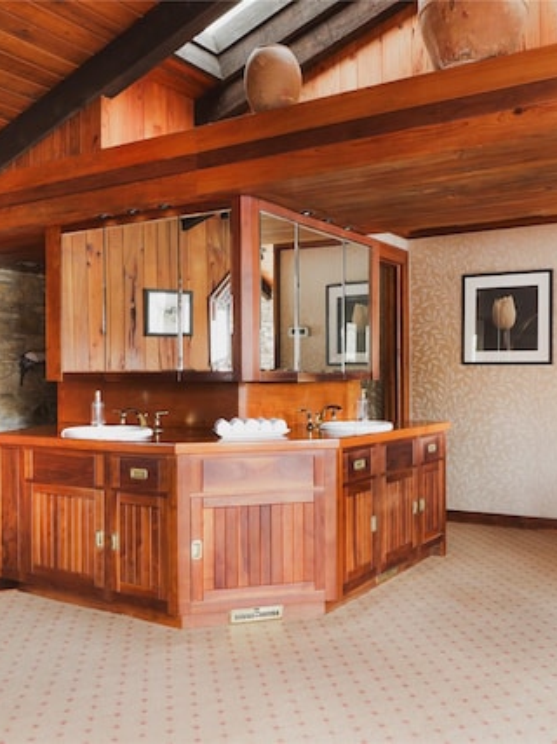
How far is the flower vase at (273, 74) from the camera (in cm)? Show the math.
Edge pixels: (272, 44), (272, 109)
Actual size ≈ 34.0 cm
Size in the image = 109 - 44 = 65 px
Focal length ≈ 690 px
Distance from the camera = focal length · actual size / size in the image = 690 · 34.0 / 65 = 360.9 cm
